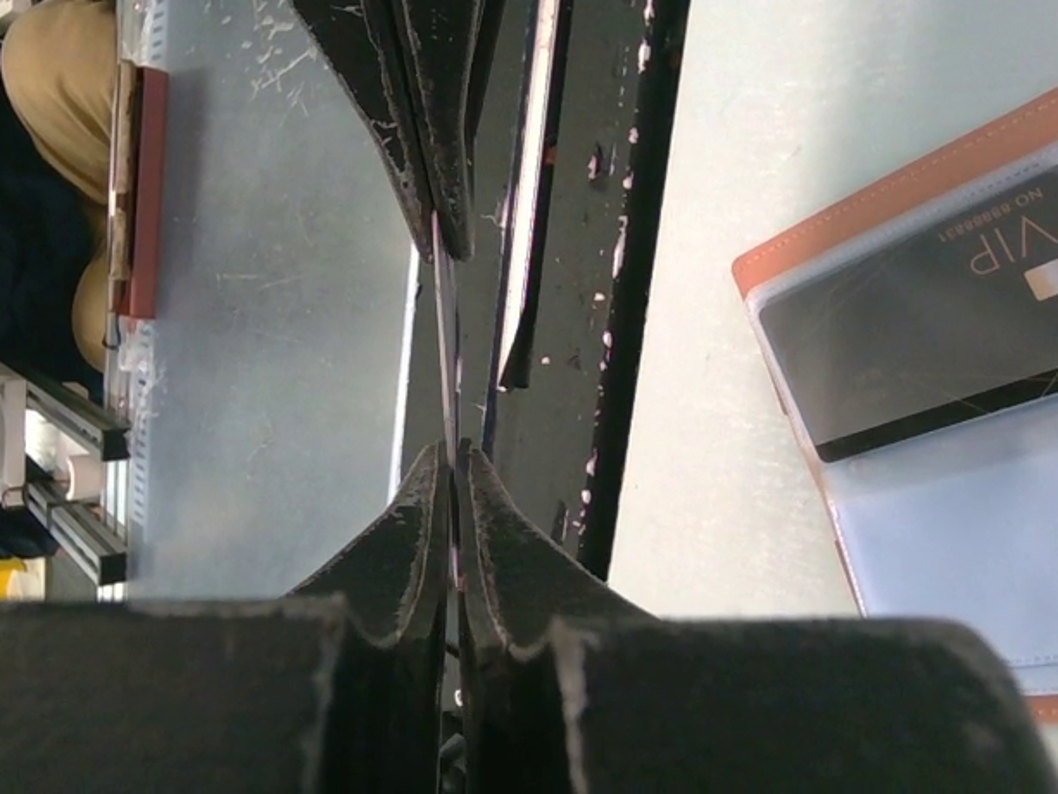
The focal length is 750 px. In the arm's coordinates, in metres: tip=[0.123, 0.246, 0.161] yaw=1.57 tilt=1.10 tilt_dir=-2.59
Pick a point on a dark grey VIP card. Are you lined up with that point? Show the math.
Dark grey VIP card: pixel (984, 315)
Where the gripper would land if lowered straight down: (774, 420)
Gap right in the image: about 0.064 m
Gap up in the image: about 0.033 m
Image right, in the arm's axes = (cos(yaw), sin(yaw)) = (cos(1.57), sin(1.57)) = (0.001, 1.000)
Image up, in the arm's axes = (-sin(yaw), cos(yaw)) = (-1.000, 0.001)
Move = gap right * image right + gap up * image up = 0.064 * (0.001, 1.000) + 0.033 * (-1.000, 0.001) = (-0.033, 0.064) m
Goal = tip + move = (0.123, 0.246) + (-0.033, 0.064) = (0.090, 0.310) m
Length of the move = sqrt((-0.033)^2 + 0.064^2) = 0.072 m
Lined up (within 0.02 m)? 0.072 >= 0.02, so no
